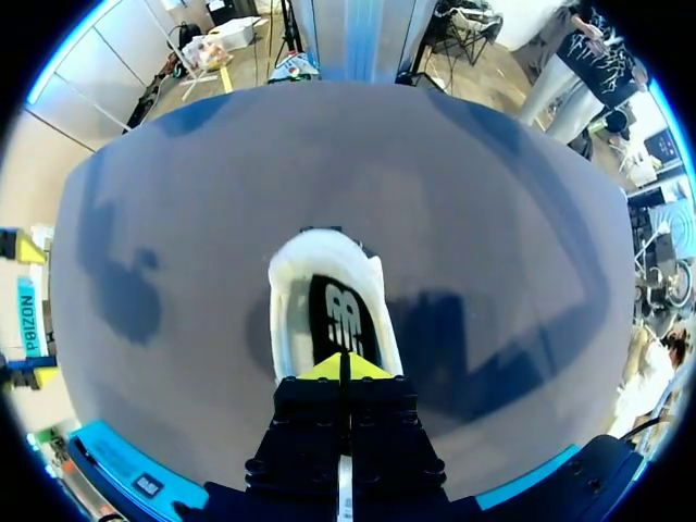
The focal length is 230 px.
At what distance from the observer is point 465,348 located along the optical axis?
0.213m

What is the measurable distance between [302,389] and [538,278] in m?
0.302

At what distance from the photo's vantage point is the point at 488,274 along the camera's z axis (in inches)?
8.62

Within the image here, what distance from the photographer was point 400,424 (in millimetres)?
62

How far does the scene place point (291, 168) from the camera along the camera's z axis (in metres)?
0.226

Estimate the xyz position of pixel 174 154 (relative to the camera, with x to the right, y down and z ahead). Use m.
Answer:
(-0.243, -0.158, 0.229)

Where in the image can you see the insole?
[338, 315]

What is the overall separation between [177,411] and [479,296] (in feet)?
1.342

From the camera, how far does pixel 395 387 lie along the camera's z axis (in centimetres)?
7.8

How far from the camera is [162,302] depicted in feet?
0.701

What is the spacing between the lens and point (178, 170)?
0.227 metres

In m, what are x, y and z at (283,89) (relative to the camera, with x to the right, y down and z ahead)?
(-0.086, -0.240, 0.236)

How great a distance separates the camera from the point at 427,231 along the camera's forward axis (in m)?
0.222

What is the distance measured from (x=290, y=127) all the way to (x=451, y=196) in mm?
201

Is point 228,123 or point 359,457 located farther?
point 228,123

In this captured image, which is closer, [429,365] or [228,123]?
[429,365]

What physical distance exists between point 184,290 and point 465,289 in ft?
1.021
